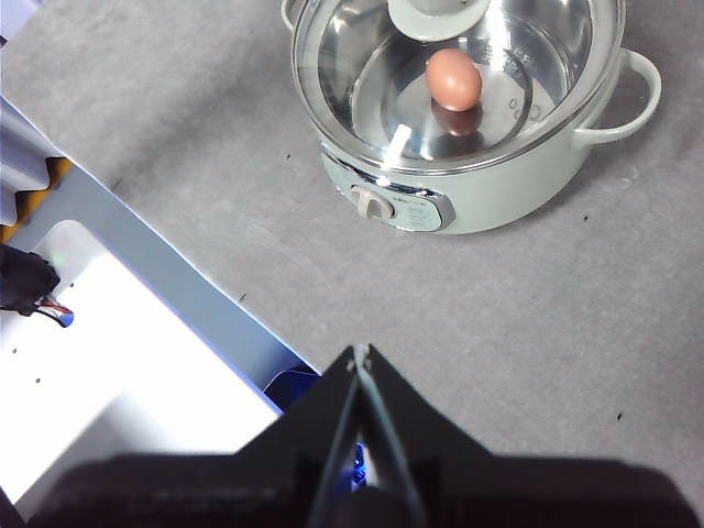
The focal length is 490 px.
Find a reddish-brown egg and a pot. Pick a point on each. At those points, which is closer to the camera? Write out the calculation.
Reddish-brown egg: at (453, 77), depth ≈ 42.2 cm
Pot: at (484, 193), depth ≈ 36.2 cm
Compare the depths: 36.2 < 42.2
Closer: pot
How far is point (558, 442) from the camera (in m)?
0.392
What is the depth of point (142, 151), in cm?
58.3
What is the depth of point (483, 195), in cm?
36.5
